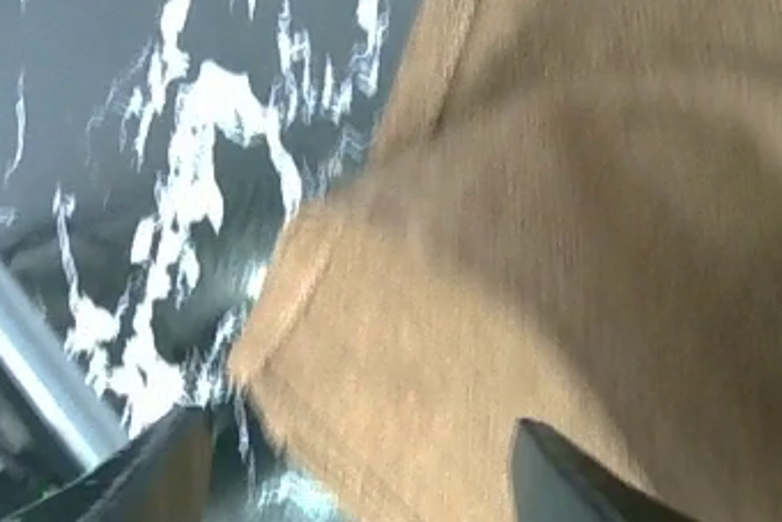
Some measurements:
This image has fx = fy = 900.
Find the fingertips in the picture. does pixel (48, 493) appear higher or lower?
lower
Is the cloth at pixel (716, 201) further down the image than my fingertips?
no
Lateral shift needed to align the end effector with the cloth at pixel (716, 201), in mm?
right: 62 millimetres
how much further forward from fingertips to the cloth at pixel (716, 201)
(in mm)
about 31 millimetres
